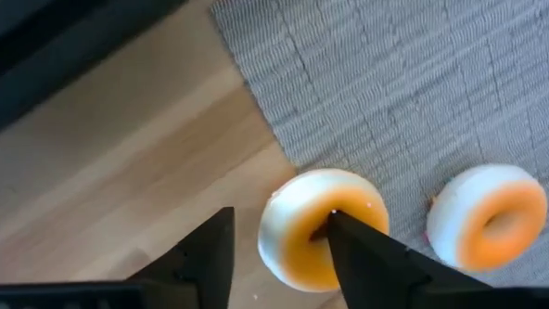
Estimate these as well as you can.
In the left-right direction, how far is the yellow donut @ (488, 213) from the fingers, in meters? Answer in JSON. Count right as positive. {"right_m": 0.09}
